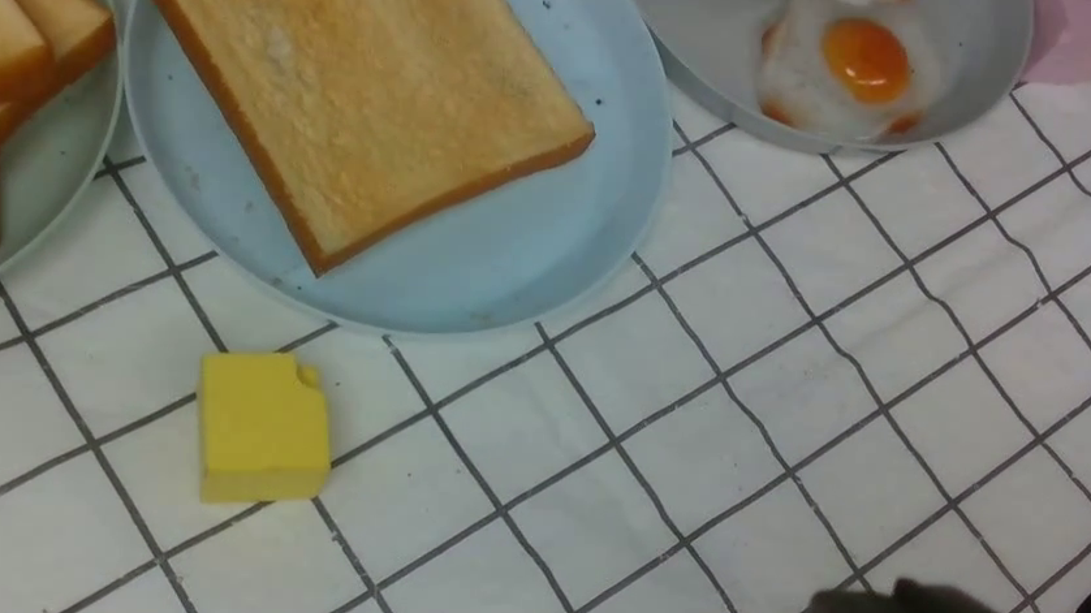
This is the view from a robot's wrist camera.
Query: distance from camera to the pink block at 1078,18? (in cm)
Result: Estimated at 46.3 cm.
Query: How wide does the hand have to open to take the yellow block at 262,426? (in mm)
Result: Maybe 36 mm.
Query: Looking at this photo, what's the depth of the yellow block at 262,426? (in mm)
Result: 325 mm.
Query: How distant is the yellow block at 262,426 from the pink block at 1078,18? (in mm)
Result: Roughly 364 mm.
